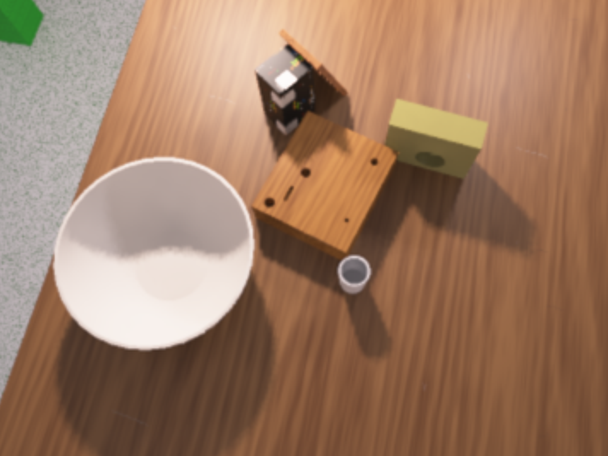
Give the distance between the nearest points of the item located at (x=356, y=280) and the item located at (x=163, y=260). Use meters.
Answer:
0.088
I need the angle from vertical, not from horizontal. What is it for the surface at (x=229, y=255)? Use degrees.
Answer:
51
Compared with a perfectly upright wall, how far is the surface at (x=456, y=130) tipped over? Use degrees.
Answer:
90
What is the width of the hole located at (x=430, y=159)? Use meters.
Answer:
0.034
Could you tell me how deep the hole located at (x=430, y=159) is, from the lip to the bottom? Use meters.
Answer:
0.016
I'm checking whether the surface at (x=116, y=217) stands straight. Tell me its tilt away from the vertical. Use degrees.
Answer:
42
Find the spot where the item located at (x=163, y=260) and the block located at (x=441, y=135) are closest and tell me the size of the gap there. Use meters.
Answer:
0.172
